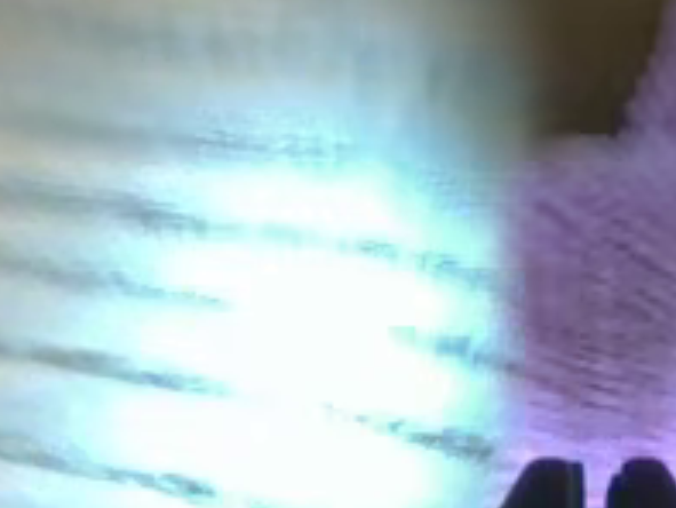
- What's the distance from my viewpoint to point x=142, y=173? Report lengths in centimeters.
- 13.1 centimeters from the camera.
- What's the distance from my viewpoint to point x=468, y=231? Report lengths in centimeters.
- 12.4 centimeters from the camera.
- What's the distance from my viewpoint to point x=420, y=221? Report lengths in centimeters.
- 12.5 centimeters from the camera.
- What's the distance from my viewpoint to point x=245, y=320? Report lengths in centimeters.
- 13.5 centimeters from the camera.
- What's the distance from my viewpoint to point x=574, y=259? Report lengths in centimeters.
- 12.2 centimeters from the camera.
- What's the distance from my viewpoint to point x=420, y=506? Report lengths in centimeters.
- 13.9 centimeters from the camera.
